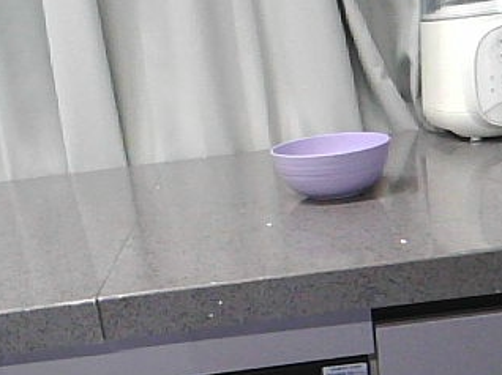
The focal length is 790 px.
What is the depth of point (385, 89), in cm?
124.8
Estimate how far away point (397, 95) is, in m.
1.253
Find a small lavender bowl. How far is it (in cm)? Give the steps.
Location: (340, 164)
Endpoints: (278, 173), (386, 159)
Span in pixels = √((386 − 278)² + (173 − 159)²) = 109 px
Physical span ≈ 11.7 cm
Distance = focal length × physical span / span in pixels = 790 × 11.7 / 109 = 84.8 cm
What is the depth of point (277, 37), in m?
1.234
